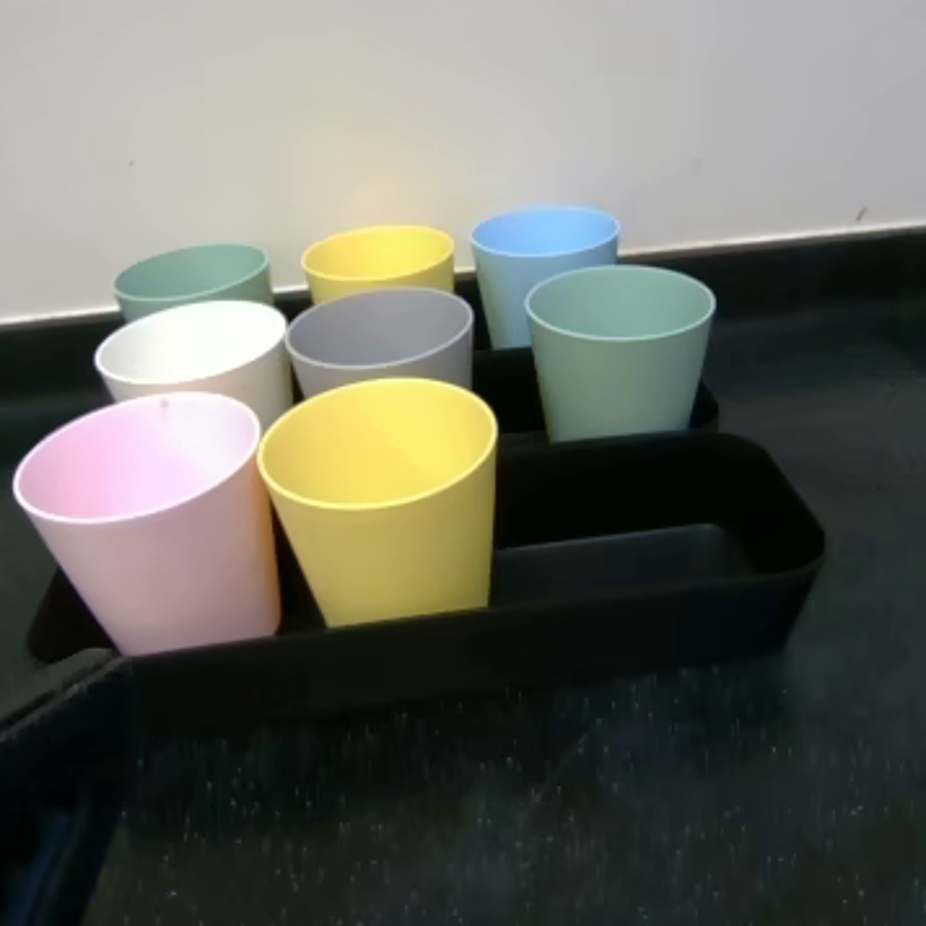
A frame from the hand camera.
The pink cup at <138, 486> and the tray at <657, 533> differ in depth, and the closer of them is the pink cup.
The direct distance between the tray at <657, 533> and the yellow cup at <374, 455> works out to 12.8 centimeters.
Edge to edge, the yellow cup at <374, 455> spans 6.4 centimeters.
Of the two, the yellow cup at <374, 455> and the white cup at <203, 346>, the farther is the white cup.
